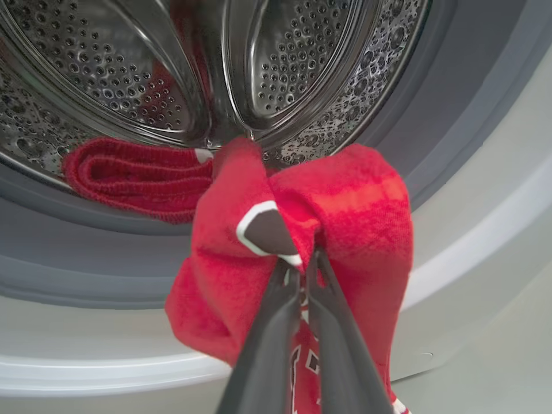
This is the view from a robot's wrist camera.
What's the length of the vector from the point at [395, 150] to the point at [430, 232]?
A) 11.7 cm
B) 5.7 cm
Answer: B) 5.7 cm
Need the farther of the point at [395, 150] and the point at [483, 43] from the camera.
A) the point at [483, 43]
B) the point at [395, 150]
Answer: B) the point at [395, 150]
Need the farther of the point at [483, 43] and the point at [430, 232] from the camera.
A) the point at [430, 232]
B) the point at [483, 43]
Answer: A) the point at [430, 232]
How far does the camera sit from the point at [409, 145]?
A) 14.5 cm
B) 10.0 cm
C) 7.0 cm
Answer: A) 14.5 cm
Estimate the true distance between the point at [483, 43] and the point at [467, 57]. Answer in cm.
Answer: 0.7 cm
Depth of the point at [467, 57] from the viewer?
A) 3.5 cm
B) 21.2 cm
C) 11.7 cm
D) 6.4 cm
Answer: C) 11.7 cm
